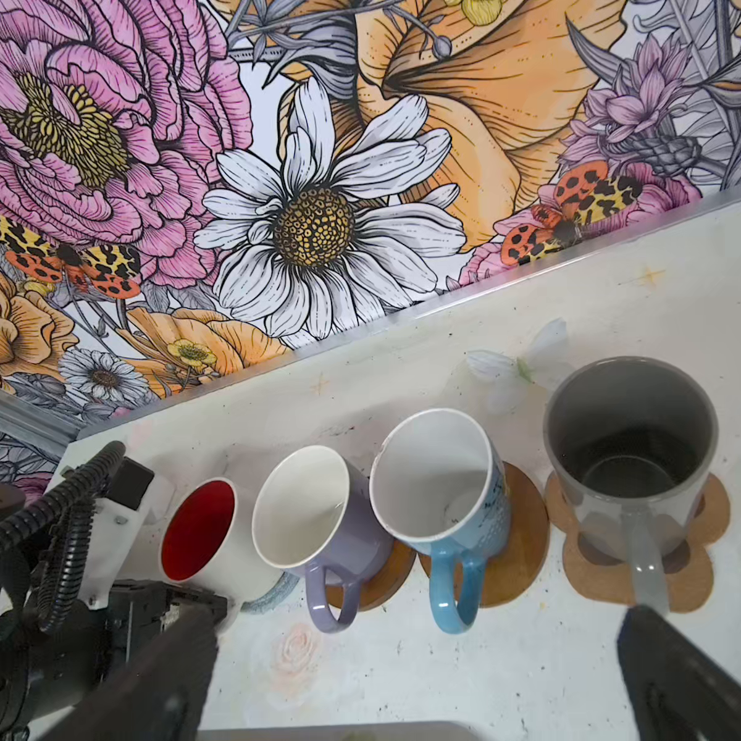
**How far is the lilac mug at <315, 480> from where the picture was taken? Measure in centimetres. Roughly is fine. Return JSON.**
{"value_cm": 35}

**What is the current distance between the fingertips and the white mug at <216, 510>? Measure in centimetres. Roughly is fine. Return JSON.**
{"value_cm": 34}

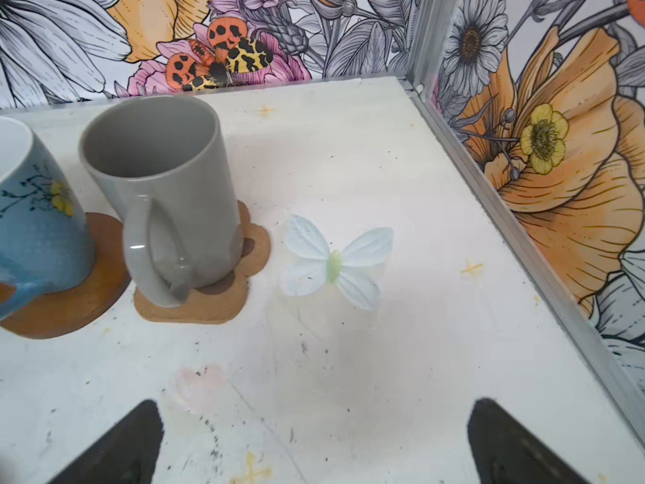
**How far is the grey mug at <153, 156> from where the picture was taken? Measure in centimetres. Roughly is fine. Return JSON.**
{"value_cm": 24}

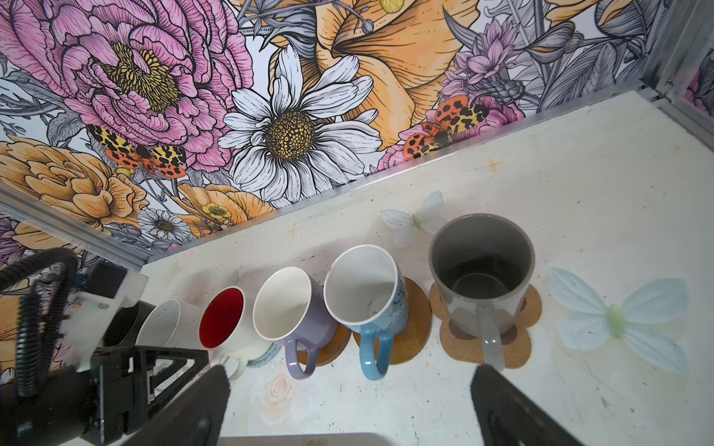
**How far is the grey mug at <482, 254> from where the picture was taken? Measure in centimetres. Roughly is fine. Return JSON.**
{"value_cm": 27}

